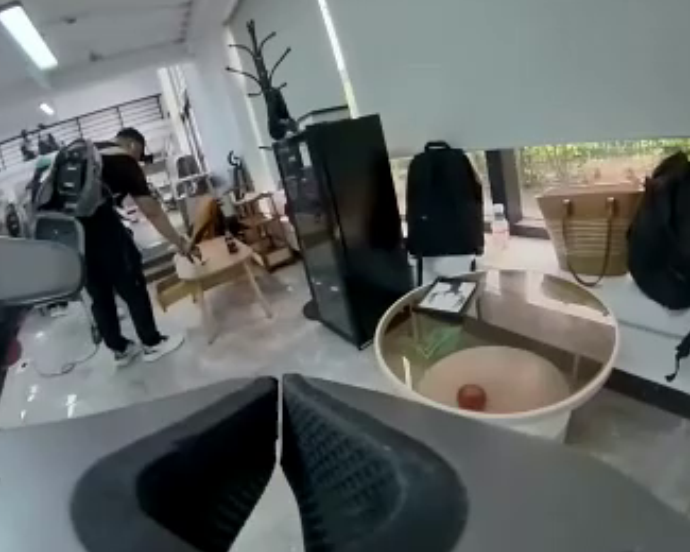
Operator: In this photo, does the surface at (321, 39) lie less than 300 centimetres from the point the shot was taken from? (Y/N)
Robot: Y
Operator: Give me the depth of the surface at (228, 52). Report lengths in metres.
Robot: About 2.727 metres from the camera.
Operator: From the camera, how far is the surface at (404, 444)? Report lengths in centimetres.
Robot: Close to 7.3 centimetres.
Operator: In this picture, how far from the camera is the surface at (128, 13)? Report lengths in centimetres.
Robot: About 215.5 centimetres.
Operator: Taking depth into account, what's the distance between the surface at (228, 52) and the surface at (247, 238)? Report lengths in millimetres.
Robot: Approximately 2056 millimetres.
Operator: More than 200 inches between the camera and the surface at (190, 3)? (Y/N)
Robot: N
